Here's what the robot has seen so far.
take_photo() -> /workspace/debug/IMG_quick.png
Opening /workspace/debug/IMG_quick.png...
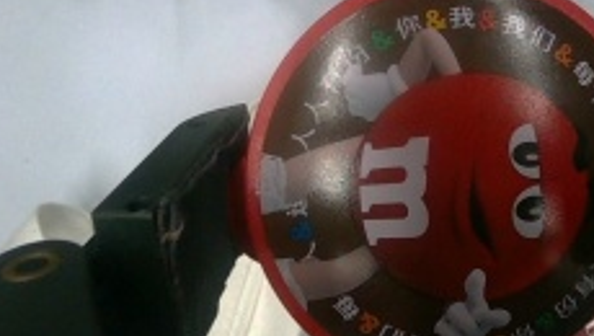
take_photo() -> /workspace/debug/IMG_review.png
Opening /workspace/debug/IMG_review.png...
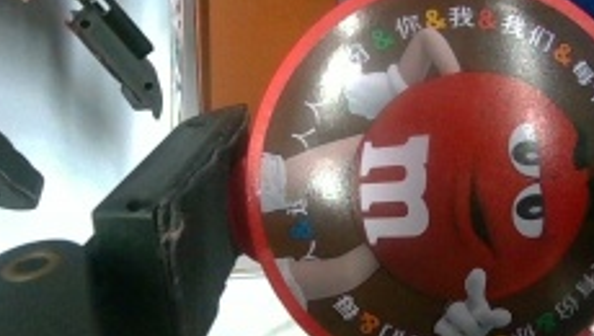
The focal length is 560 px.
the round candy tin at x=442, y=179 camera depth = 0.085 m
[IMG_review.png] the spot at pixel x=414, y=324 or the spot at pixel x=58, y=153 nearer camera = the spot at pixel x=414, y=324
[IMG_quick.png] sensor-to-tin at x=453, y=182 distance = 0.086 m
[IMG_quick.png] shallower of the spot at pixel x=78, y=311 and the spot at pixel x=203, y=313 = the spot at pixel x=78, y=311
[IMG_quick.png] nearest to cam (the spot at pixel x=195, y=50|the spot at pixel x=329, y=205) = the spot at pixel x=329, y=205
